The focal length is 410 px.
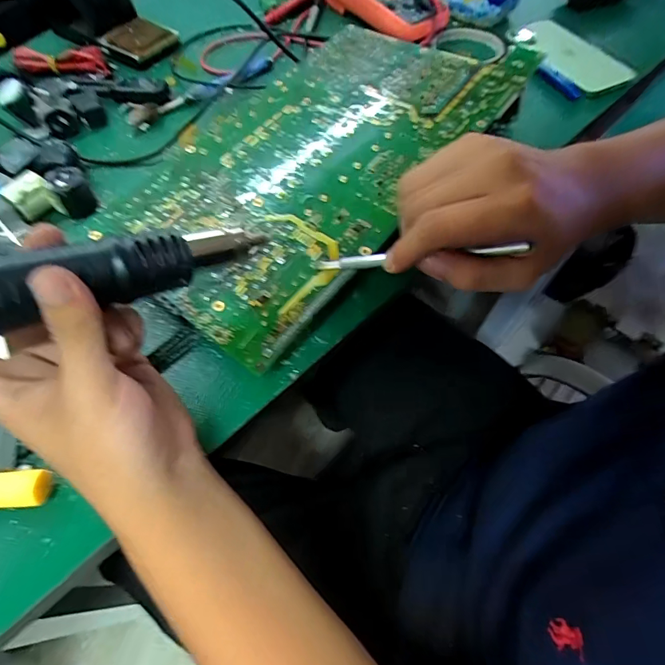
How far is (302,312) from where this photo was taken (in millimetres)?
264

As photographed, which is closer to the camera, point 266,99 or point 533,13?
point 266,99

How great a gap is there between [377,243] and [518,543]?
0.237 m

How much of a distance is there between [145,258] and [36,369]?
0.074 m

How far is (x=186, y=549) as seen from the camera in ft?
0.644

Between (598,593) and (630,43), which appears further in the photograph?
(630,43)

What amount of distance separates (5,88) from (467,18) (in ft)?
1.790

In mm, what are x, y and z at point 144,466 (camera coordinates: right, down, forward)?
(-87, 62, 187)

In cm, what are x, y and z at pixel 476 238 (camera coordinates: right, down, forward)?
(7.3, -4.8, 20.7)

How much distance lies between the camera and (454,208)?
0.205 m

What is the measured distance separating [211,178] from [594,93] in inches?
16.58

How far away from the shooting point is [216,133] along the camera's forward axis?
35.6 cm

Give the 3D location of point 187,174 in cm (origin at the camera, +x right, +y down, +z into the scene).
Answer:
(-11.8, -12.9, 33.2)

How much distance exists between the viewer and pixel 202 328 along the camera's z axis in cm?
26.6

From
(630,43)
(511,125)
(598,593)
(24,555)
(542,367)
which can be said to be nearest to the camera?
(598,593)

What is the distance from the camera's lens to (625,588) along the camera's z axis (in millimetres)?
189

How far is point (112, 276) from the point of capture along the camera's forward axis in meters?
0.194

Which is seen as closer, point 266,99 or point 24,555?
point 24,555

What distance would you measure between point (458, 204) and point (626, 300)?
133.0 cm

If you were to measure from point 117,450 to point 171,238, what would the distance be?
107 mm

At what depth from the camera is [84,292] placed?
0.175 meters

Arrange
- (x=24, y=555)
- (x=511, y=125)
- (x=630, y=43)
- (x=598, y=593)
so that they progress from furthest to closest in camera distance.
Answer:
(x=630, y=43)
(x=511, y=125)
(x=24, y=555)
(x=598, y=593)

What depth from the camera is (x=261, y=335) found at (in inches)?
10.17
